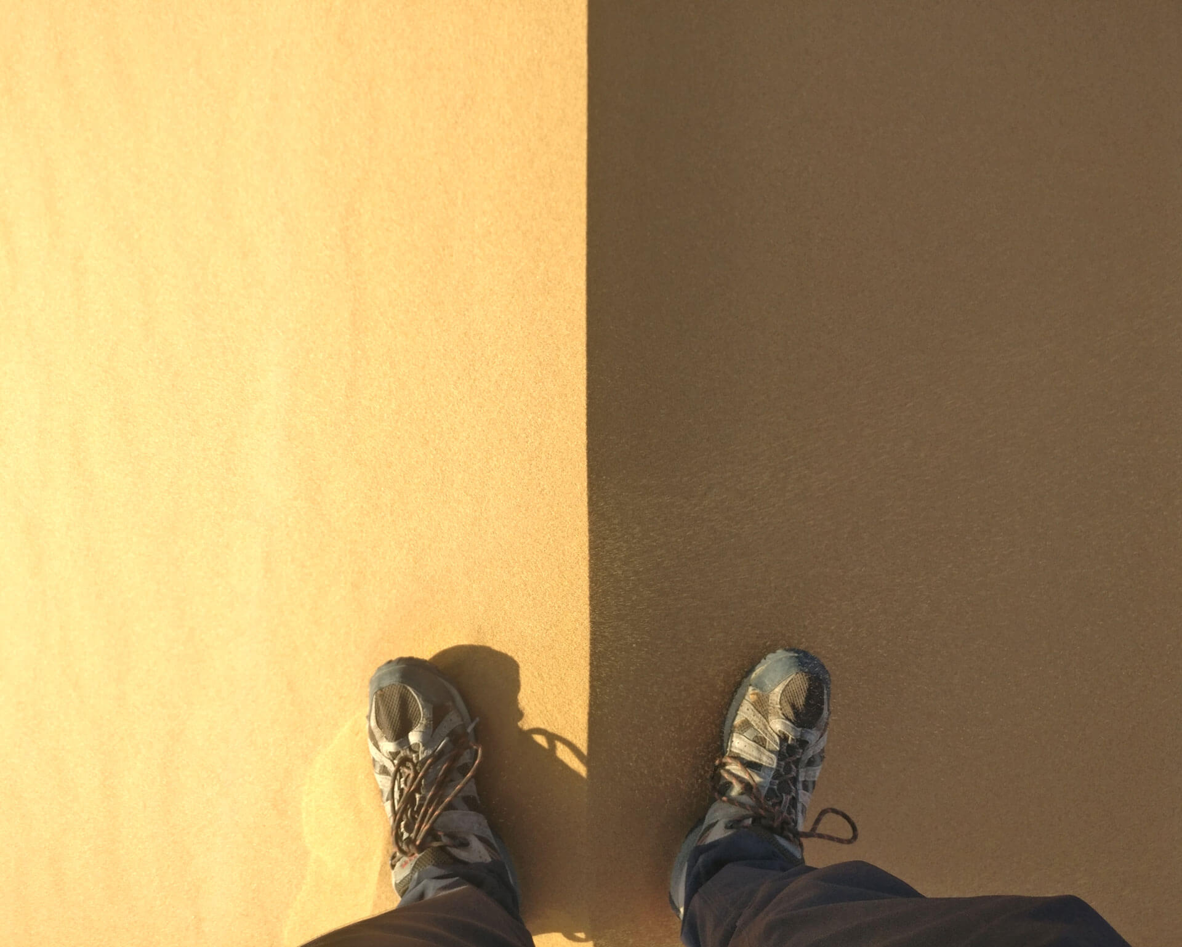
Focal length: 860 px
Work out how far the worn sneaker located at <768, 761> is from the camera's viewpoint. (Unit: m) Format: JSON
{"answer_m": 0.828}
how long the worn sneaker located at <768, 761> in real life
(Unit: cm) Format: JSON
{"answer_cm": 28.0}
